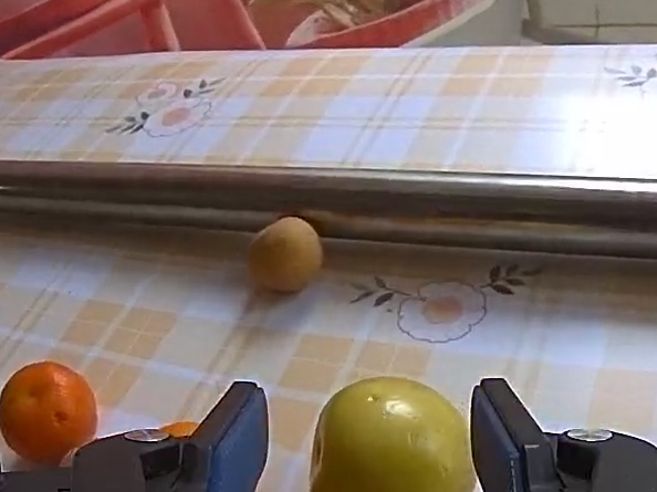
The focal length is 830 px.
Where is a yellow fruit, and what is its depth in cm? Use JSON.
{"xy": [287, 252], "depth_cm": 30.0}
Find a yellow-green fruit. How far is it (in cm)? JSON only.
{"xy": [392, 472], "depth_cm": 19.4}
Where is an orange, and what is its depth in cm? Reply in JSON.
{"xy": [48, 411], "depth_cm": 25.3}
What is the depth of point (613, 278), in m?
0.276
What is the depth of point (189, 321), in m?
0.312
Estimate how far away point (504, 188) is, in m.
0.285
